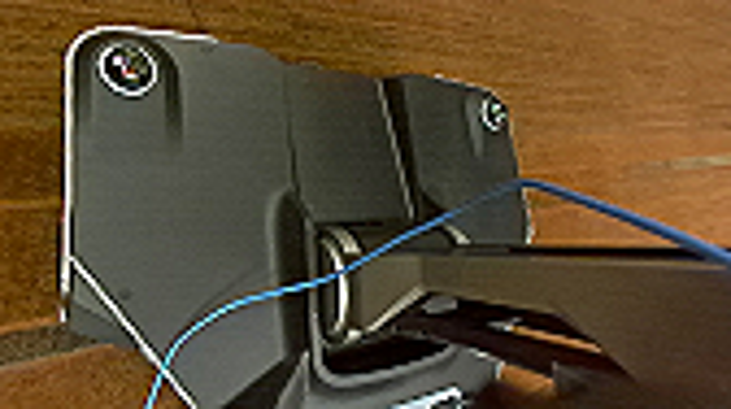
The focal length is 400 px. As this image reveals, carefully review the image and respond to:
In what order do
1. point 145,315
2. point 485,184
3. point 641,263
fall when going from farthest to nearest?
1. point 485,184
2. point 145,315
3. point 641,263

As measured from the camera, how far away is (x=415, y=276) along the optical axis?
338 mm

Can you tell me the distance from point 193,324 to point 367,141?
0.340 meters

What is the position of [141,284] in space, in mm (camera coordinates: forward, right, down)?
(384, -217, 79)

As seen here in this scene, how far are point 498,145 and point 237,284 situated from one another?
19.12 inches

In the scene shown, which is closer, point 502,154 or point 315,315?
point 315,315

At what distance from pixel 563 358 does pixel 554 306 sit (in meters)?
0.039

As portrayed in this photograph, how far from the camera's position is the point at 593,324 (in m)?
0.204

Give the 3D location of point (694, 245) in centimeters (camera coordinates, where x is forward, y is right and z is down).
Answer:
(16.0, 13.3, 1.7)

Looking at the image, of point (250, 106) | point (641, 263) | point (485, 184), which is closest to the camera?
point (641, 263)

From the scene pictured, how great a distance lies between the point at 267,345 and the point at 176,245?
142 mm

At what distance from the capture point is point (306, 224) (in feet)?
1.405

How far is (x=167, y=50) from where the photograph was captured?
438 mm

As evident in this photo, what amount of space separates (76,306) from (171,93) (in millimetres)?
234

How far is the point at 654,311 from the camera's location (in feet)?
0.583

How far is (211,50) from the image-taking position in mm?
462

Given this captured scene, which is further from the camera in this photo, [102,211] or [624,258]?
[102,211]

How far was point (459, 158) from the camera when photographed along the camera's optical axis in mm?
629

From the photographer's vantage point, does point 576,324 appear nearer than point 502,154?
Yes

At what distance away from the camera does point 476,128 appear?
660mm

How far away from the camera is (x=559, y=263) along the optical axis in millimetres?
216

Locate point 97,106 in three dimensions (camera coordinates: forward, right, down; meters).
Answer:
(0.394, -0.266, -0.098)
